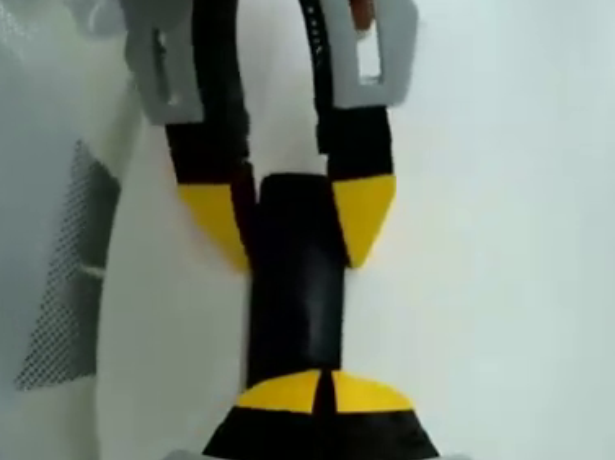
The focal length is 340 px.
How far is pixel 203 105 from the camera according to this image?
10.3 centimetres

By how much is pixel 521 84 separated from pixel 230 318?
8.03 inches

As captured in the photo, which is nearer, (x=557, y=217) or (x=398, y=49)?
(x=398, y=49)

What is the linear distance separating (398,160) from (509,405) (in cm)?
13.1

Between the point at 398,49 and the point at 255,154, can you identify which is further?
the point at 255,154

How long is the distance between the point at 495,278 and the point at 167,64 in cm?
15.8

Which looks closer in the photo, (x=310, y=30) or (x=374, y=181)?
(x=310, y=30)

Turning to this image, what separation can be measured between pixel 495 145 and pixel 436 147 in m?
0.03

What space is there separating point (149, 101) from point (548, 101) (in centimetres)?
20.6

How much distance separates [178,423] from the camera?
0.14m

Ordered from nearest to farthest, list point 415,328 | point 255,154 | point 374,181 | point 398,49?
point 398,49 → point 374,181 → point 415,328 → point 255,154

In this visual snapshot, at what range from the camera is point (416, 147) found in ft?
0.52

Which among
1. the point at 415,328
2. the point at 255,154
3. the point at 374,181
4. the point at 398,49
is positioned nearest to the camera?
the point at 398,49

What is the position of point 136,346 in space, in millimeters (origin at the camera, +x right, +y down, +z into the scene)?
(-87, 60, 153)

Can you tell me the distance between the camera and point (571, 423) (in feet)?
0.38

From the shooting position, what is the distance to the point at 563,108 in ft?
0.51

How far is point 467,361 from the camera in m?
0.13

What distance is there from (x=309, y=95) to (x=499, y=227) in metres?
0.12

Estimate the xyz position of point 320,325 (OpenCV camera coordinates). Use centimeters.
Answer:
(0.5, 3.9, 13.5)

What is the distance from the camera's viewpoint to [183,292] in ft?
0.51

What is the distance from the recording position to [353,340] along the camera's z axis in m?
0.14

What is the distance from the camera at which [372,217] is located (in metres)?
0.12

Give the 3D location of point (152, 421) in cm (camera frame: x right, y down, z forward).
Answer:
(-7.8, 9.8, 14.3)
